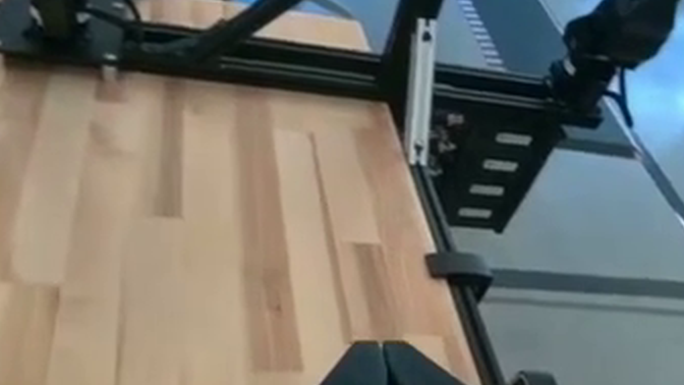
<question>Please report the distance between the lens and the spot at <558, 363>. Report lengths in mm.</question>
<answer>1726 mm</answer>
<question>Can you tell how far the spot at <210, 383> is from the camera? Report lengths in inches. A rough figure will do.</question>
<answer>18 in</answer>
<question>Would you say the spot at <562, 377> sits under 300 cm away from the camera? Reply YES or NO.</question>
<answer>YES</answer>
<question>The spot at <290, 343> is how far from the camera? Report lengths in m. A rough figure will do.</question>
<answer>0.50 m</answer>
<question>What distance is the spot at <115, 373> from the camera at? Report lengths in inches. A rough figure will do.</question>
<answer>17 in</answer>
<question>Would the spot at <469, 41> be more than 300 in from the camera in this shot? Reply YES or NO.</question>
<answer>NO</answer>
